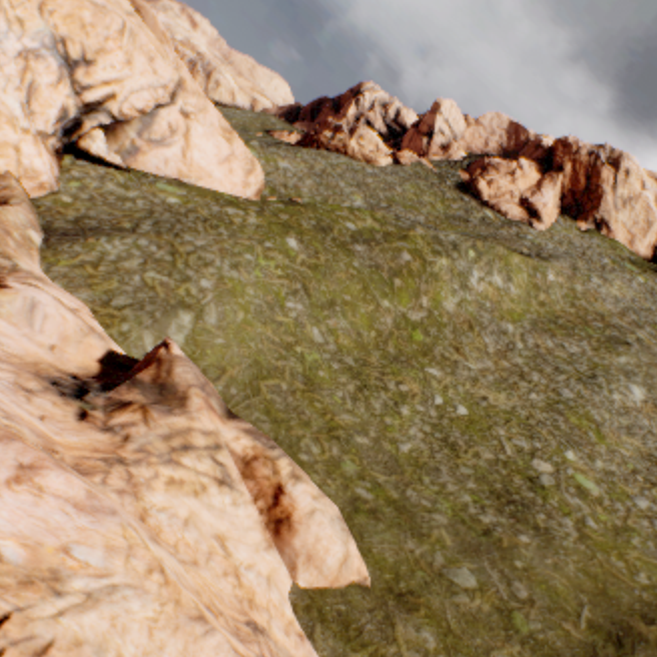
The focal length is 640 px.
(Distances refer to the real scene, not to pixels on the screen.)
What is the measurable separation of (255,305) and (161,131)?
649 inches

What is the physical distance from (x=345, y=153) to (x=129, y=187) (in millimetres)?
42993

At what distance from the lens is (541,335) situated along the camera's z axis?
4942cm

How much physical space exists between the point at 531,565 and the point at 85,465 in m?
17.8

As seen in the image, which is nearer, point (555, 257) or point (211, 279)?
point (211, 279)

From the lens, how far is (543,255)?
67886 millimetres

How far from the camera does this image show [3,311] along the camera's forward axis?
23.6m

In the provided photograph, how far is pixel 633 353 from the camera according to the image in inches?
2105

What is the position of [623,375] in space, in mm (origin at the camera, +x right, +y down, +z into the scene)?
(23751, 3798, 48398)

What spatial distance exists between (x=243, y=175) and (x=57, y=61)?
47.9 feet

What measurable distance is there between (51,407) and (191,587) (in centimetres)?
870

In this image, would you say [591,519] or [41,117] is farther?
[41,117]

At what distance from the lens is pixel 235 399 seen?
1125 inches

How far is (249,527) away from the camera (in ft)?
65.7

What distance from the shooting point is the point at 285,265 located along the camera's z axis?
1501 inches

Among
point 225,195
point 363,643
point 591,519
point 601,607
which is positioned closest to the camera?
point 363,643

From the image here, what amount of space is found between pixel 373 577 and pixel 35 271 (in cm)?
1828

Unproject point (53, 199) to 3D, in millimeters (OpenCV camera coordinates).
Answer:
(-13662, -6302, 35828)

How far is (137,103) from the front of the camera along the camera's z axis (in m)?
41.4

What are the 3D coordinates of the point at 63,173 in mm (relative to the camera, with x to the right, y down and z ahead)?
(-13947, -8093, 38102)

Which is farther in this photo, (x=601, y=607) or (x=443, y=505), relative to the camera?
(x=443, y=505)

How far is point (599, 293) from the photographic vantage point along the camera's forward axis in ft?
210

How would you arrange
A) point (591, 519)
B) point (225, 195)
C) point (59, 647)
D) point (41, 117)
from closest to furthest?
point (59, 647)
point (591, 519)
point (41, 117)
point (225, 195)
